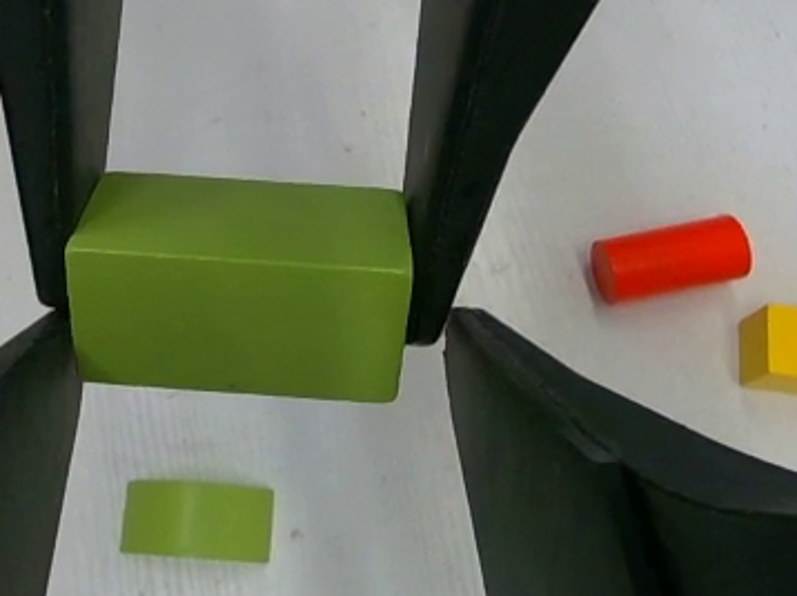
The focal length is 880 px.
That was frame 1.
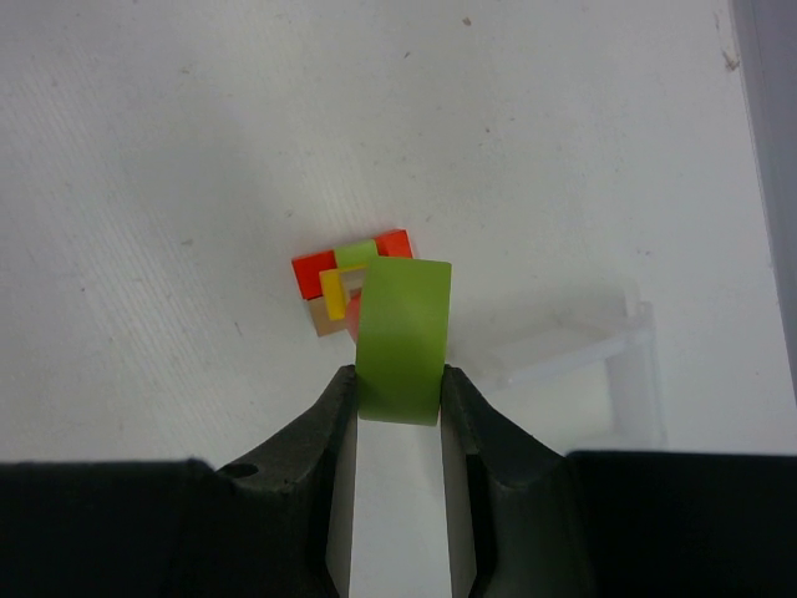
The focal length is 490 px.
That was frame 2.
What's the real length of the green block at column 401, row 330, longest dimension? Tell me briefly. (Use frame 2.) close to 1.9 inches
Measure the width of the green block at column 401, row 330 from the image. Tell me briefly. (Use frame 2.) Around 1.0 inches, I'd say.
